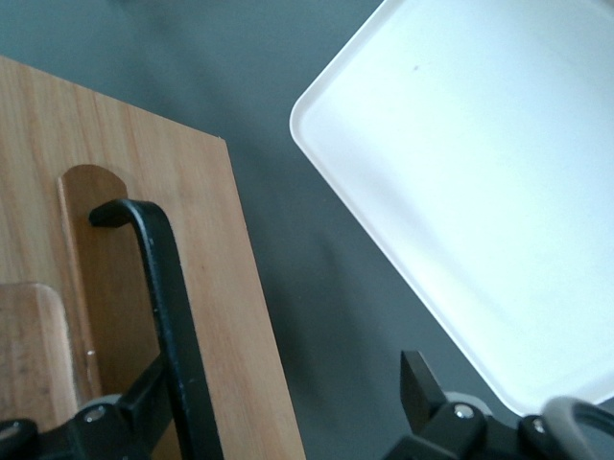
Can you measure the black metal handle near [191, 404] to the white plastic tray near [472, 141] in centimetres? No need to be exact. 32
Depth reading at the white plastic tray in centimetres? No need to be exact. 33
